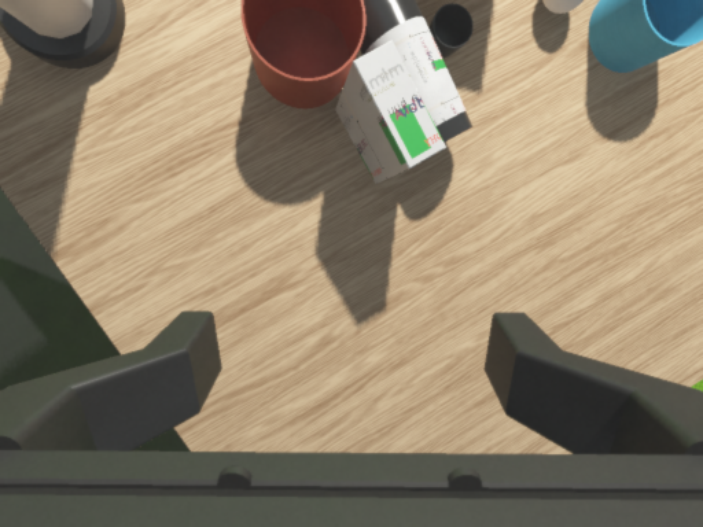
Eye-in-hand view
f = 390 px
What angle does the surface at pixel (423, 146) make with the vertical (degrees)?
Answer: 90
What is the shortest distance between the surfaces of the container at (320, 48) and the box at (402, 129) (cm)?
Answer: 0.8
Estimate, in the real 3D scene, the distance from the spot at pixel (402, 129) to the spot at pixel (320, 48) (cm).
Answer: 15.0
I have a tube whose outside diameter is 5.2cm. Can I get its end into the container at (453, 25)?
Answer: no
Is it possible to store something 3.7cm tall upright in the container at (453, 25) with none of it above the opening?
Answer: no
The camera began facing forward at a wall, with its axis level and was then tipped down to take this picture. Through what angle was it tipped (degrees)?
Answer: 80
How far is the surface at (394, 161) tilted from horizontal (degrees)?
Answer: 90
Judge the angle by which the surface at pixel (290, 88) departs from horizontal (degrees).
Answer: 89
